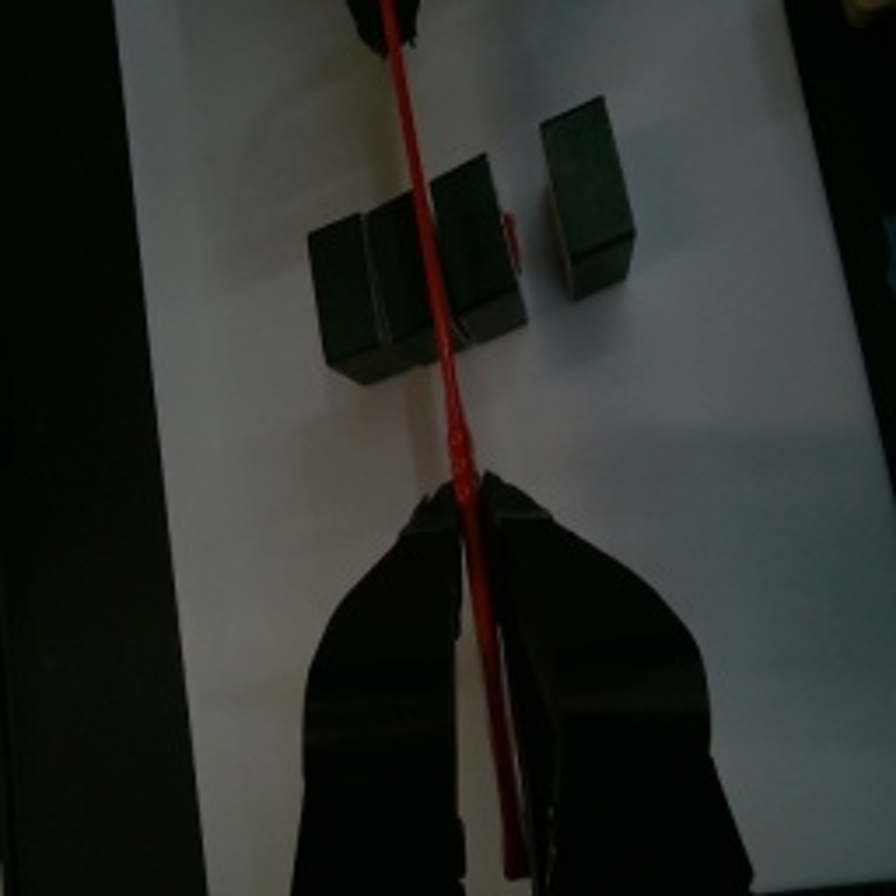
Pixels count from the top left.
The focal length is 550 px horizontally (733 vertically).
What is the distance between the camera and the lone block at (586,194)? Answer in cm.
17.5 cm.
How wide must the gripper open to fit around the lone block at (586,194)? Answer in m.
0.024 m.
